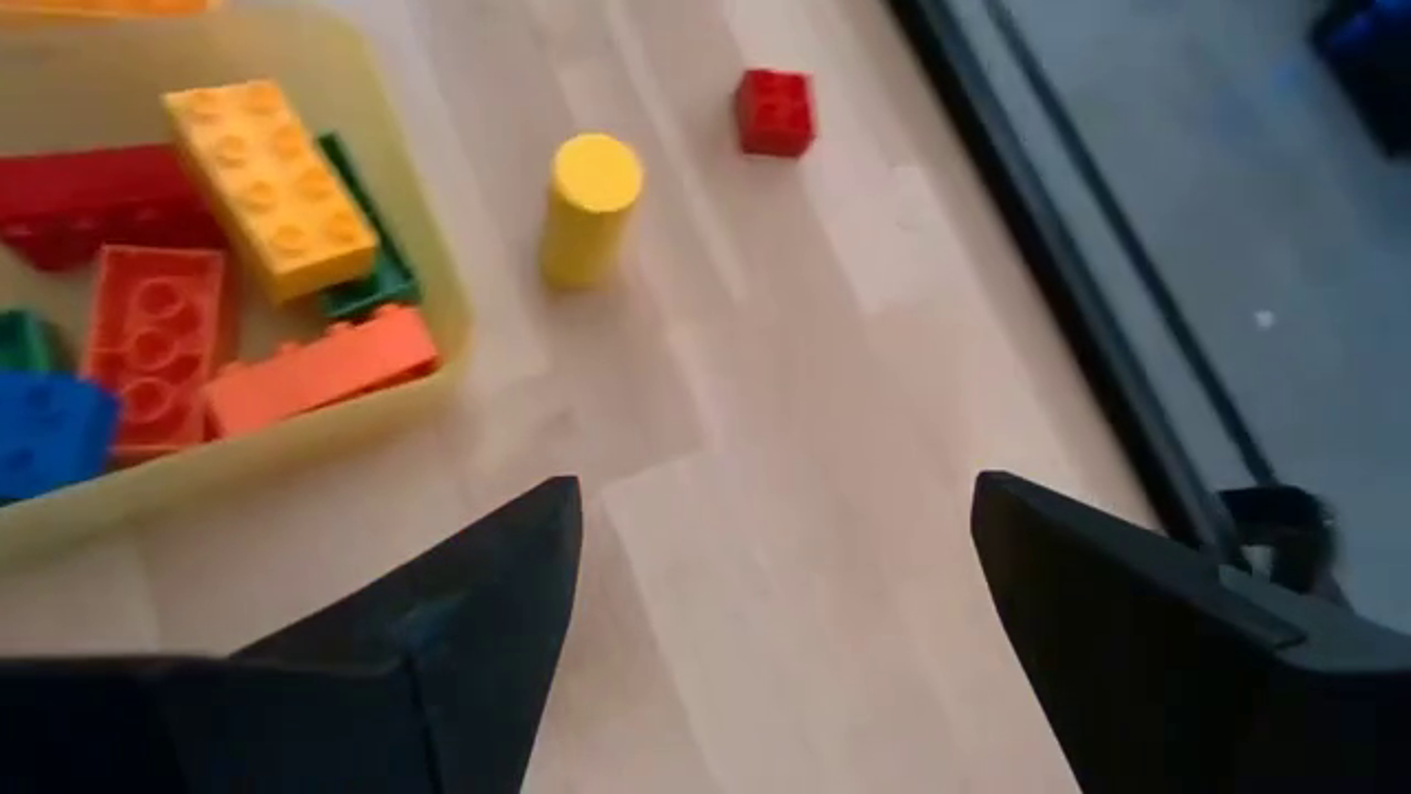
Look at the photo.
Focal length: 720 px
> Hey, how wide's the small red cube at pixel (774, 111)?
0.034m.
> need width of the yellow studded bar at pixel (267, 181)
0.036m.
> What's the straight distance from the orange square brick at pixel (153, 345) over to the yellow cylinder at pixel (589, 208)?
0.138m.
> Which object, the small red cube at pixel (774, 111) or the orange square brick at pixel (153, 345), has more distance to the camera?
The small red cube.
